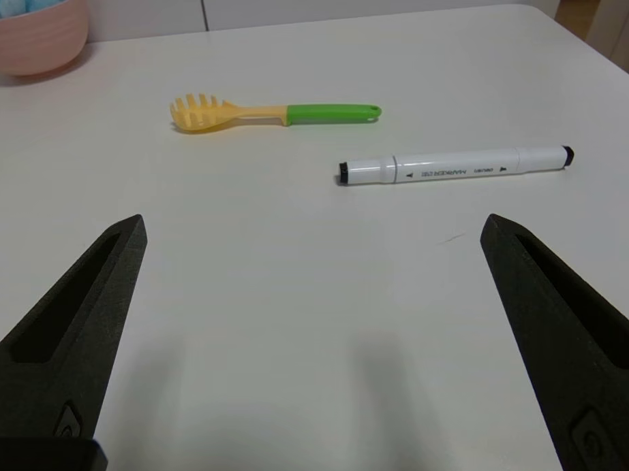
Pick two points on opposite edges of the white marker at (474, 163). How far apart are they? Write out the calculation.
Actual size ~ 15.4 cm
Edge pixels: (340, 173), (573, 157)
Size in the image = sqrt((573 - 340)**2 + (173 - 157)**2) = 234 px
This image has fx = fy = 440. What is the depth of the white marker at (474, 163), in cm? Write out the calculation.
Distance from the camera = focal length * actual size / size in the image = 440 * 15.4 / 234 = 29.0 cm
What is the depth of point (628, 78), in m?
0.38
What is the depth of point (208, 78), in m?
0.46
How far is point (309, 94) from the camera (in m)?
0.41
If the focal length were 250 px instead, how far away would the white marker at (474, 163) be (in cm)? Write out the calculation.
Distance from the camera = focal length * actual size / size in the image = 250 * 15.4 / 234 = 16.5 cm
